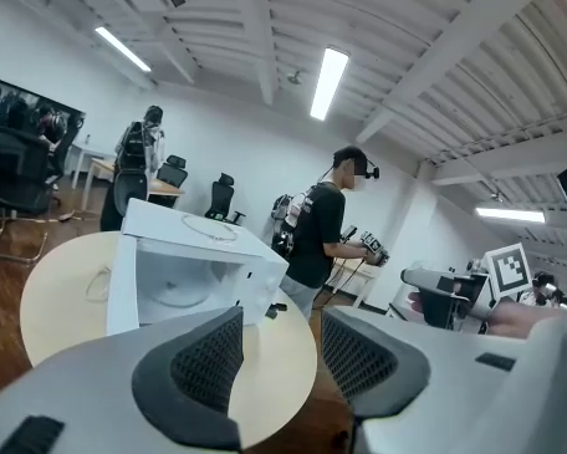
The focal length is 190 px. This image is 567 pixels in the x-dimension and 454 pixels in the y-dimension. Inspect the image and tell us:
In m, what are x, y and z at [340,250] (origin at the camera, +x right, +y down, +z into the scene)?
(0.299, 0.127, 0.970)

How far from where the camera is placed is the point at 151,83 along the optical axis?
279.7 centimetres

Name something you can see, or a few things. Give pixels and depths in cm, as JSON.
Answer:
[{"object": "microwave", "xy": [199, 268], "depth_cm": 68.6}, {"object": "plate", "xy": [210, 230], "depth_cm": 53.6}]

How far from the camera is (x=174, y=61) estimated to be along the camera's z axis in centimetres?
217.4

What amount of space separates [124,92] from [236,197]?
371.8cm

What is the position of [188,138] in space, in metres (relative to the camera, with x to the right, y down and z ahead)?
(-1.781, -1.642, 3.067)

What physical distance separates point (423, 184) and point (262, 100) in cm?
323.1

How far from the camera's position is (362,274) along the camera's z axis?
7.853 ft

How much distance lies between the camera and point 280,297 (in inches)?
34.74

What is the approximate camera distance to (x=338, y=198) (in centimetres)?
93.0

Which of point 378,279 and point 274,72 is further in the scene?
point 378,279

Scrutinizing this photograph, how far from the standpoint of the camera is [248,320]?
1.871 ft

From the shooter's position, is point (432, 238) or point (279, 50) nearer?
point (279, 50)

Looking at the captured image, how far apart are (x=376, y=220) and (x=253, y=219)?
2.184 m

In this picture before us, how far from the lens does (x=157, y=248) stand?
34.6cm

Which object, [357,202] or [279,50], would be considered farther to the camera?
[357,202]

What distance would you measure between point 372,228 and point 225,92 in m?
3.660

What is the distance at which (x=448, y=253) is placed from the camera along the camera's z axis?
3.133m
